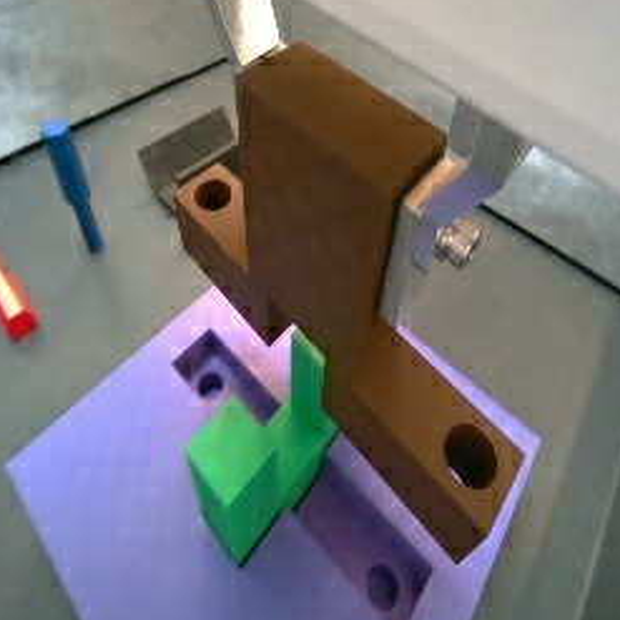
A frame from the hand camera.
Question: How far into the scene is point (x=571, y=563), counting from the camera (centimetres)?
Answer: Depth: 26.3 cm.

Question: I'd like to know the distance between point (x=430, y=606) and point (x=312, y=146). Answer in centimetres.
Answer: Roughly 17.9 cm in a straight line.

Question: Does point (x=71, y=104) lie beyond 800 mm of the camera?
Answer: no

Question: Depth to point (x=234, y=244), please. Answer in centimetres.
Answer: Roughly 19.6 cm from the viewpoint.

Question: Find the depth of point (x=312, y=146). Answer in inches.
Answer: It's about 4.6 in away.

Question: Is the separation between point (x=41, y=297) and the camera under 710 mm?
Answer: yes

